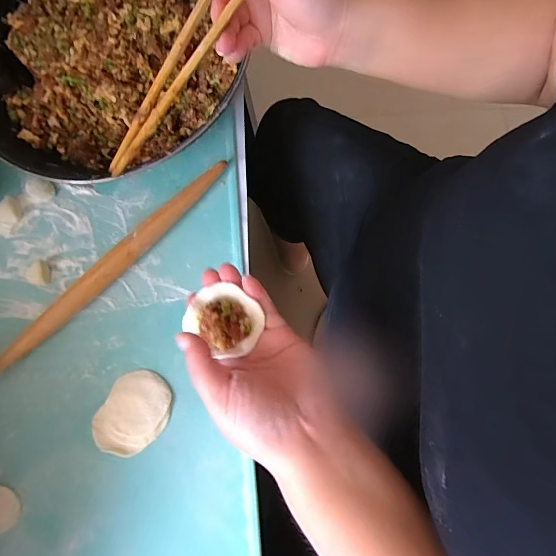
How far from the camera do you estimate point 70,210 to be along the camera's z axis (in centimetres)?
44.5

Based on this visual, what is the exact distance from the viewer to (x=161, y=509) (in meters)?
0.392

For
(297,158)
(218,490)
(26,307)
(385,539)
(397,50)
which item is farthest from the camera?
(297,158)

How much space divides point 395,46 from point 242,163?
0.225 meters

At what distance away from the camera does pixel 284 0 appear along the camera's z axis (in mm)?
231

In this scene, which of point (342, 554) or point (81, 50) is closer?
point (342, 554)

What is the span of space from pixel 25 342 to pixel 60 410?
7.8cm

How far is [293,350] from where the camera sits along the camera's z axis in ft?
0.865

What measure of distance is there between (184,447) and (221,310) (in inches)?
7.53

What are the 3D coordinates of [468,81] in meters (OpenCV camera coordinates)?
(0.162, -0.166, 0.290)

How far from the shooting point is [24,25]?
1.305 feet

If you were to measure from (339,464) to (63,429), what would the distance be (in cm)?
31.2

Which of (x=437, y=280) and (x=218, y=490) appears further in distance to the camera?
(x=218, y=490)

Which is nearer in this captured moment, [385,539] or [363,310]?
[385,539]

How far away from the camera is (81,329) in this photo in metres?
0.418

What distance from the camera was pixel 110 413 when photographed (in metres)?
0.397

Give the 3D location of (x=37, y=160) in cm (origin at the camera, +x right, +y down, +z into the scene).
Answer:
(-25.1, -12.6, 39.7)

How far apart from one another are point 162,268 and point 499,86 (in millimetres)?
375

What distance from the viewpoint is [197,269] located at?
421mm

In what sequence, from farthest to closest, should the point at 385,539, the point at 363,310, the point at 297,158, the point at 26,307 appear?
1. the point at 297,158
2. the point at 26,307
3. the point at 363,310
4. the point at 385,539

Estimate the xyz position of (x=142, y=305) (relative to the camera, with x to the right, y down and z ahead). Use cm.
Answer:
(-14.5, 2.7, 41.9)

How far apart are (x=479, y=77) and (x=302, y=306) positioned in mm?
712

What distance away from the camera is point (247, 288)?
0.275 meters
